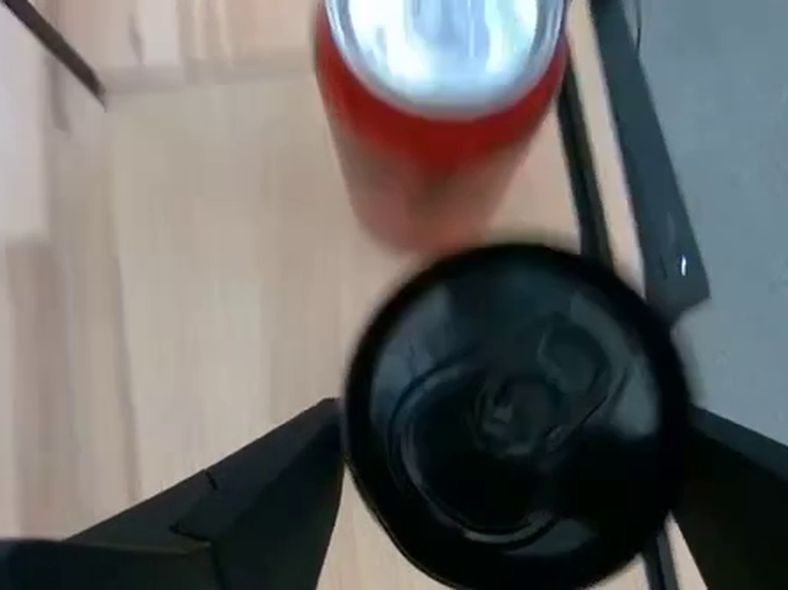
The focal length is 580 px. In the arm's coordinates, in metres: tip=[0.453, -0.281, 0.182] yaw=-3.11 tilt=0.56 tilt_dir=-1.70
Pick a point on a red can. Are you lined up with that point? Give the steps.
Red can: pixel (440, 69)
Spot straight below the gripper: (509, 418)
Error right in the picture: about -0.013 m
Error up in the picture: about 0.076 m
Picture right, in the arm's axes = (cos(yaw), sin(yaw)) = (cos(-3.11), sin(-3.11)) = (-1.000, -0.032)
Picture up, in the arm's axes = (-sin(yaw), cos(yaw)) = (0.032, -1.000)
Move = error right * picture right + error up * picture up = -0.013 * (-1.000, -0.032) + 0.076 * (0.032, -1.000) = (0.015, -0.076) m
Goal = tip + move = (0.453, -0.281) + (0.015, -0.076) = (0.468, -0.357) m
Length of the move = sqrt(0.015^2 + (-0.076)^2) = 0.077 m
Lined up (within 0.02 m)? 0.077 >= 0.02, so no
